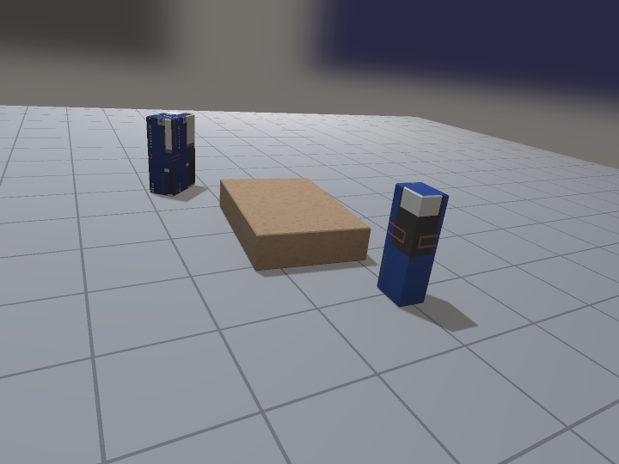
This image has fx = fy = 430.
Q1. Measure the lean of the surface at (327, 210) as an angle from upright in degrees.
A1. 90°

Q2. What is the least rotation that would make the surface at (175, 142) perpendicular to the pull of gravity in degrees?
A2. 90°

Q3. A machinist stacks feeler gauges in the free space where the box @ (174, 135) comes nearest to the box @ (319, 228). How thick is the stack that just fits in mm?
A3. 48 millimeters

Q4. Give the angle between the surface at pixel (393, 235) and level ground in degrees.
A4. 90°

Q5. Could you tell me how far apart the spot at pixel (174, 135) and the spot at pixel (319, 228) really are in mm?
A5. 175 millimeters

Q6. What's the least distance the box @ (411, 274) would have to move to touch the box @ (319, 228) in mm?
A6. 36 millimeters

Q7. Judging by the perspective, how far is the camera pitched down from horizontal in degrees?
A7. 23°

